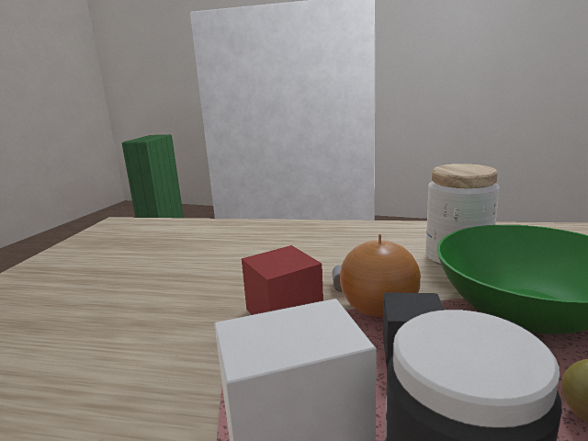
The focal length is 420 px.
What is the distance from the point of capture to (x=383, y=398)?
0.32 meters

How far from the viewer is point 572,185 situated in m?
2.45

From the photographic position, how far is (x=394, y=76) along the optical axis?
2.61 metres

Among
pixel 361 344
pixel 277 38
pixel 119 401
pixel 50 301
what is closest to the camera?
pixel 361 344

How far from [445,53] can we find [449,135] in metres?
0.48

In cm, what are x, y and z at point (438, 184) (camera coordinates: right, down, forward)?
(17.4, -4.4, 50.4)

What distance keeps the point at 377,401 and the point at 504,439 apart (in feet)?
0.48

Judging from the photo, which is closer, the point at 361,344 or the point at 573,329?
the point at 361,344

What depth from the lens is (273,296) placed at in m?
0.39

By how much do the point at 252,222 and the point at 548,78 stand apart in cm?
232.0

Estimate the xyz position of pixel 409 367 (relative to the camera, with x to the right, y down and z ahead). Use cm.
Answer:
(5.4, 6.9, 19.6)

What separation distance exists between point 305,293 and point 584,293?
0.28m

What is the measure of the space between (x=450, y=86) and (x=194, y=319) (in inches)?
98.15

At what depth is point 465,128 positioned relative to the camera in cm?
255.8

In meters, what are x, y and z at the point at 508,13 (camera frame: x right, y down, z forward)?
(1.177, -1.137, 2.300)

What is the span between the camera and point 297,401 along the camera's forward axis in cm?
21.8

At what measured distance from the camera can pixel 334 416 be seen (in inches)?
9.01

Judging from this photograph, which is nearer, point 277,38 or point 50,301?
point 50,301

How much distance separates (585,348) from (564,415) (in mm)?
95

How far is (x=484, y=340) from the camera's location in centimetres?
21.1

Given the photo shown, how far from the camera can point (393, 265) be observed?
0.39 metres

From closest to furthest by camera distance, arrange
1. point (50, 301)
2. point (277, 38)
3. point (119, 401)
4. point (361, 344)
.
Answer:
point (361, 344) → point (119, 401) → point (50, 301) → point (277, 38)

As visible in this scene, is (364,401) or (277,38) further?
(277,38)
